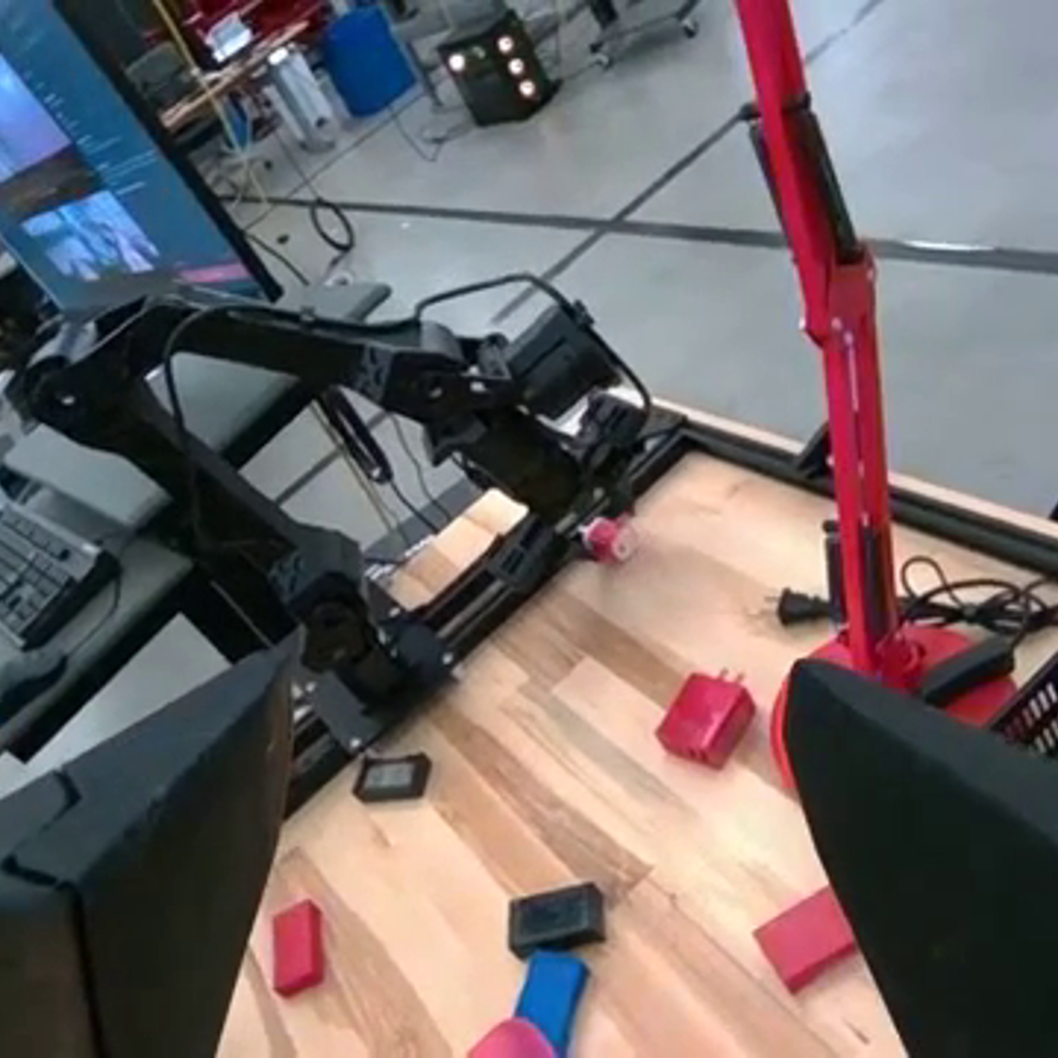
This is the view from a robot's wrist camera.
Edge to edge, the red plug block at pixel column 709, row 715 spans 49 mm.
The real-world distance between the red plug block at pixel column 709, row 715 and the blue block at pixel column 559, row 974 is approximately 197 mm.
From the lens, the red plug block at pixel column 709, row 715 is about 656 mm away.
